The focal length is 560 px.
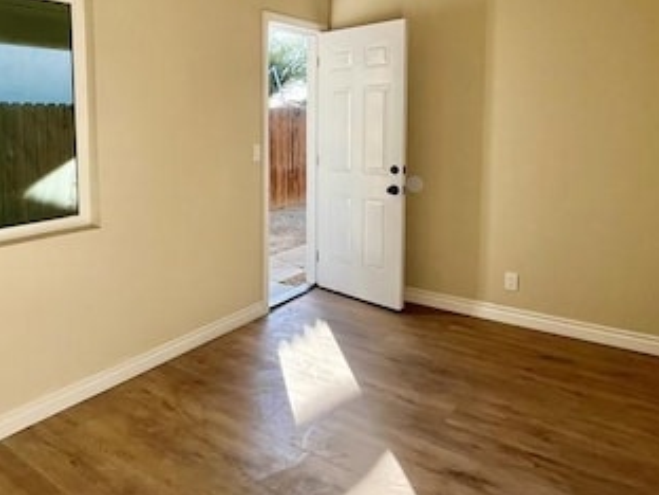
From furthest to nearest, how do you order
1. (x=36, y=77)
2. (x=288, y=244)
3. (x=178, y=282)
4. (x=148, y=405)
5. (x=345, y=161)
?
1. (x=288, y=244)
2. (x=345, y=161)
3. (x=178, y=282)
4. (x=148, y=405)
5. (x=36, y=77)

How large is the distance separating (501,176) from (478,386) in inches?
57.2

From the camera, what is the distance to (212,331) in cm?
352

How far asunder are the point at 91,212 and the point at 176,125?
71 cm

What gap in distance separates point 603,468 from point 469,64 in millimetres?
2448

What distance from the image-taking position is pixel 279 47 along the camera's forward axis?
8.98 m

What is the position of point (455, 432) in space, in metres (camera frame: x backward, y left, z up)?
(-2.77, -0.49, -0.77)

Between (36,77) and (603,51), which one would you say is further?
(603,51)

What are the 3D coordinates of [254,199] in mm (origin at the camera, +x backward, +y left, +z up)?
(-3750, 529, 334)

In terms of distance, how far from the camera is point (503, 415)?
2959mm

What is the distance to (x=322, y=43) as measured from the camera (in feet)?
13.6

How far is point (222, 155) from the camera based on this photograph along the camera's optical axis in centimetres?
338

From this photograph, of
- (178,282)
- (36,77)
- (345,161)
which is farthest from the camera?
(345,161)

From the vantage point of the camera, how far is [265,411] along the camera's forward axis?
109 inches

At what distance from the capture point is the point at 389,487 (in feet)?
7.70

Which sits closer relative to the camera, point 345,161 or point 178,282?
point 178,282

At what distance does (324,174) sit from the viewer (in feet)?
14.5

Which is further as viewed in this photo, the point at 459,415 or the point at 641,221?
the point at 641,221

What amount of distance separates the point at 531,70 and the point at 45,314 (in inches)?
126

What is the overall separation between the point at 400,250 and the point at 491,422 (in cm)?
146

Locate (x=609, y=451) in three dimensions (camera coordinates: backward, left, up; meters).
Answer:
(-2.76, -1.07, -0.79)

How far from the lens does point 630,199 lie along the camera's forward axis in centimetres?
370

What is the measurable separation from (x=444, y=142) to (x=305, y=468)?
253cm
